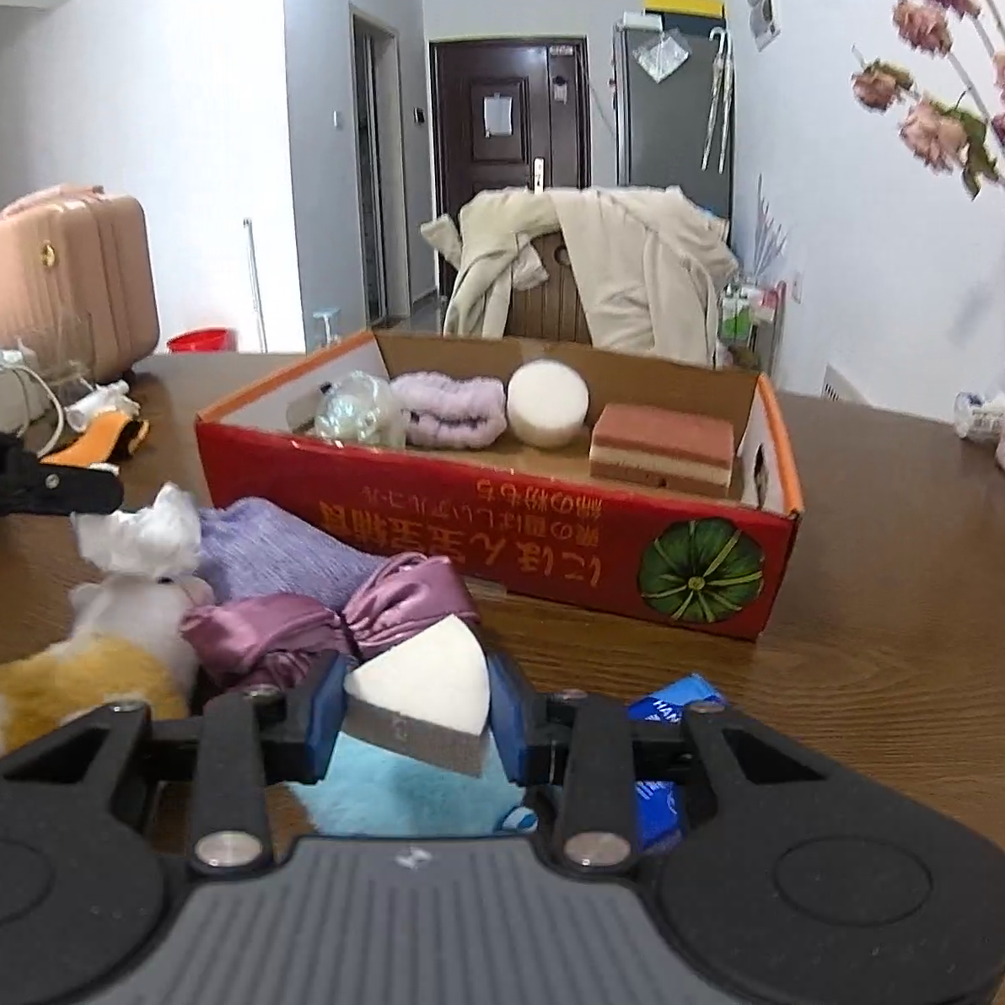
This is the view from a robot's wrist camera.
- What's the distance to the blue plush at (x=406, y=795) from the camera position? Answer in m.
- Measured from the camera, the blue plush at (x=406, y=795) is 0.176 meters away.
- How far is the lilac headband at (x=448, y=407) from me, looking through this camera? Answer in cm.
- The z-distance from the camera to the lilac headband at (x=448, y=407) is 45.1 centimeters.
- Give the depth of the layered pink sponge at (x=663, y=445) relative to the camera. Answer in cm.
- Measured from the camera, the layered pink sponge at (x=663, y=445) is 38.7 centimeters away.
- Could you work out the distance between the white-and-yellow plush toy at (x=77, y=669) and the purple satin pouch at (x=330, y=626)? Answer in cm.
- The actual distance between the white-and-yellow plush toy at (x=77, y=669) and the purple satin pouch at (x=330, y=626) is close to 9.4 centimeters.
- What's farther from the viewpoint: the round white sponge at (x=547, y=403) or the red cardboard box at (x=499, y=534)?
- Of the round white sponge at (x=547, y=403) and the red cardboard box at (x=499, y=534), the more distant from the viewpoint is the round white sponge.
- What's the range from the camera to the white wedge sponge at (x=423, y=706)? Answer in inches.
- From the lens, the white wedge sponge at (x=423, y=706) is about 4.9 inches away.
